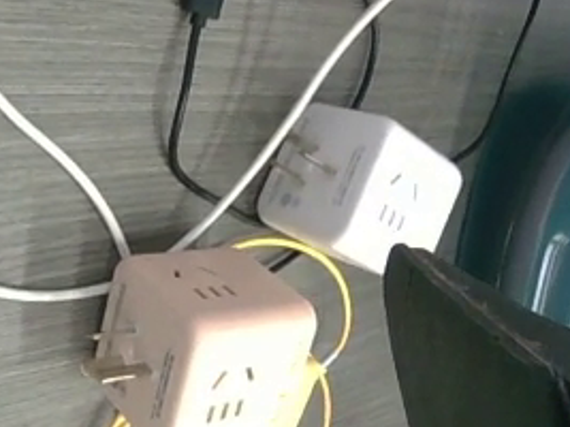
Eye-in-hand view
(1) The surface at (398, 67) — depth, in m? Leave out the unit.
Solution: 0.419
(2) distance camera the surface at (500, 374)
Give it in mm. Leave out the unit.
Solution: 99
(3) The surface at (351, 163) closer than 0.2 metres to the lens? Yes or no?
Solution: no
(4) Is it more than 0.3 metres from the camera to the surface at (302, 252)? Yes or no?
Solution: yes
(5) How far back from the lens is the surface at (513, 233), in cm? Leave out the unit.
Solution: 49.1
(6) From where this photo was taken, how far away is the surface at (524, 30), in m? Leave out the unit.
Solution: 0.490
